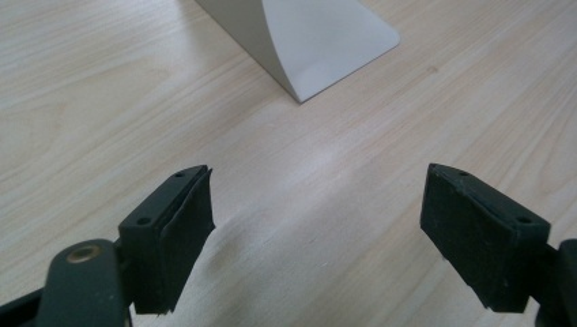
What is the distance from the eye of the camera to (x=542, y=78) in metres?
0.171

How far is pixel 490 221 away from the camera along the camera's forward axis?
0.067 m

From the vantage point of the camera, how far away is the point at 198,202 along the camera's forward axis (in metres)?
0.084

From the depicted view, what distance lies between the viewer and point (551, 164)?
144mm

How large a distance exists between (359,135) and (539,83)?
0.380 feet

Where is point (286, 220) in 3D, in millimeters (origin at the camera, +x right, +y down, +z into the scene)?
(-1, 24, 125)

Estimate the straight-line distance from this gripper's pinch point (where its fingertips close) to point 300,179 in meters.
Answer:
0.021

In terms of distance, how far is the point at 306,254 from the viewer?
0.119 m

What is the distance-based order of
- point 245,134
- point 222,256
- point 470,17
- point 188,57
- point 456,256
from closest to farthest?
point 456,256 → point 222,256 → point 245,134 → point 188,57 → point 470,17

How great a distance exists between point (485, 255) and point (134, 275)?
0.263 feet

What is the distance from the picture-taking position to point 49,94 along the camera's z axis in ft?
0.487

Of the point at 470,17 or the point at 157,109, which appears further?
the point at 470,17

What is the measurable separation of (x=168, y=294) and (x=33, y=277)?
0.083 meters

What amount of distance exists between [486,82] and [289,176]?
0.129 metres

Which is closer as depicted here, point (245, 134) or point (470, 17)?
point (245, 134)

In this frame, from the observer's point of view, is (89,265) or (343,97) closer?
(89,265)

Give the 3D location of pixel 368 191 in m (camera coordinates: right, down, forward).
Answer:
(0.036, 0.013, 0.133)

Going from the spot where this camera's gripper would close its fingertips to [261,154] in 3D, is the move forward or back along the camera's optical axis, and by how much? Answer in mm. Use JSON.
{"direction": "forward", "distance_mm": 25}

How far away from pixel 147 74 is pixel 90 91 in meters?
0.029

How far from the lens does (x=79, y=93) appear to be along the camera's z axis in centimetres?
15.0

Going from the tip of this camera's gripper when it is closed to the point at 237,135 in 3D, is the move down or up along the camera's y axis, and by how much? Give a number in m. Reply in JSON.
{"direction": "up", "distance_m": 0.021}

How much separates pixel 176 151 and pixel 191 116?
21 millimetres

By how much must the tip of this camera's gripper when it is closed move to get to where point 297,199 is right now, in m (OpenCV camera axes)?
(-0.006, 0.008, 0.016)

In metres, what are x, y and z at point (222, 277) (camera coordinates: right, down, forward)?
(-0.026, 0.044, 0.114)

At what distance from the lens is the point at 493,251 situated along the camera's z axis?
0.066 meters

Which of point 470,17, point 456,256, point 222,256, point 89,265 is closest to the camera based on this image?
point 89,265

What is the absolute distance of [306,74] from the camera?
0.533ft
